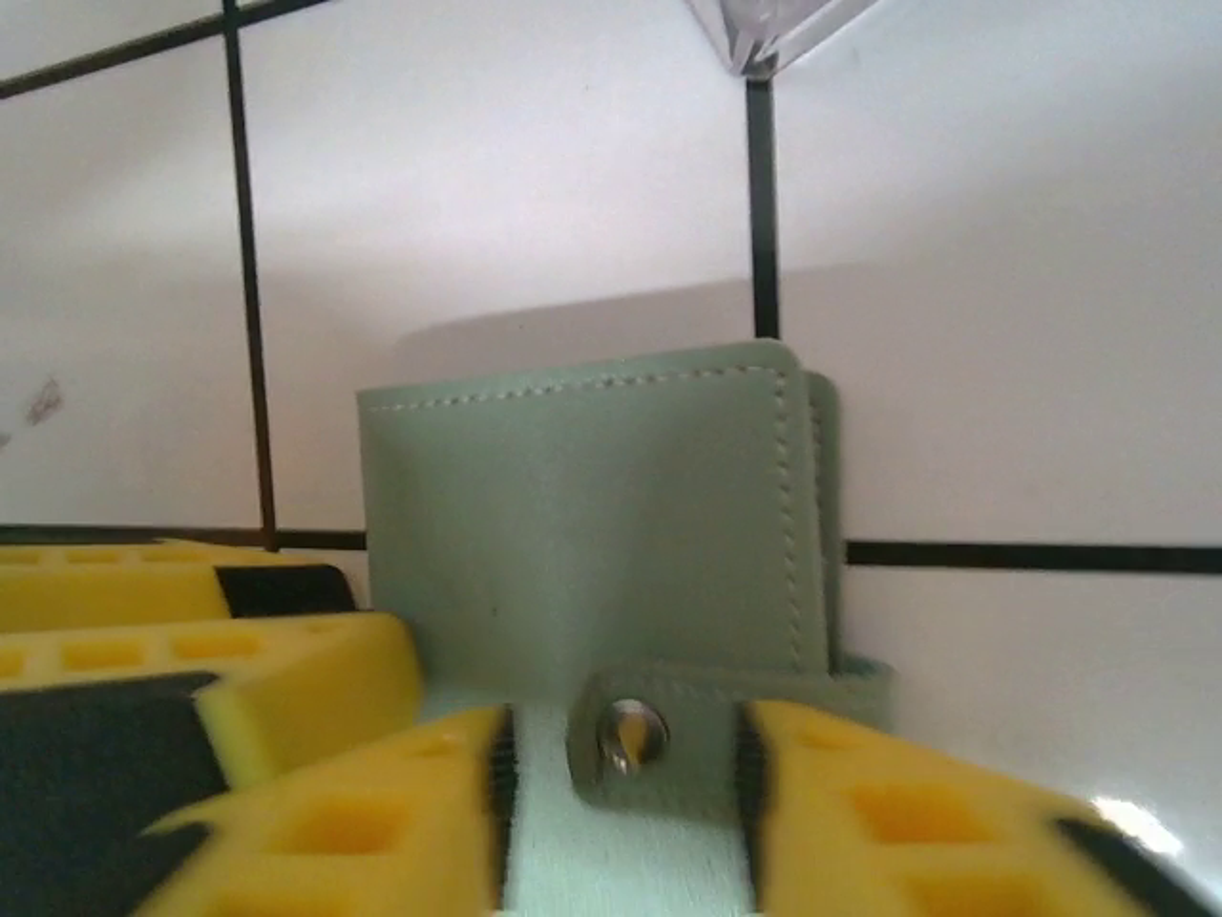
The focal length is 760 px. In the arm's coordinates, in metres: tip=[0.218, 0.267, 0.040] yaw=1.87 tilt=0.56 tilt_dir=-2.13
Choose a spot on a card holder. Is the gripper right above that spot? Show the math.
Card holder: at (592, 516)
Spot straight below the gripper: (645, 726)
Error right in the image ≈ -0.009 m
Error up in the image ≈ 0.027 m
Image right, in the arm's axes = (cos(yaw), sin(yaw)) = (cos(1.87), sin(1.87)) = (-0.295, 0.956)
Image up, in the arm's axes = (-sin(yaw), cos(yaw)) = (-0.956, -0.295)
Move = error right × image right + error up × image up = -0.009 × (-0.295, 0.956) + 0.027 × (-0.956, -0.295) = (-0.023, -0.017) m
Goal = tip + move = (0.218, 0.267) + (-0.023, -0.017) = (0.195, 0.250) m
Length of the move = √((-0.023)² + (-0.017)²) = 0.029 m
Lined up (within 0.02 m)? 0.029 ≥ 0.02, so no
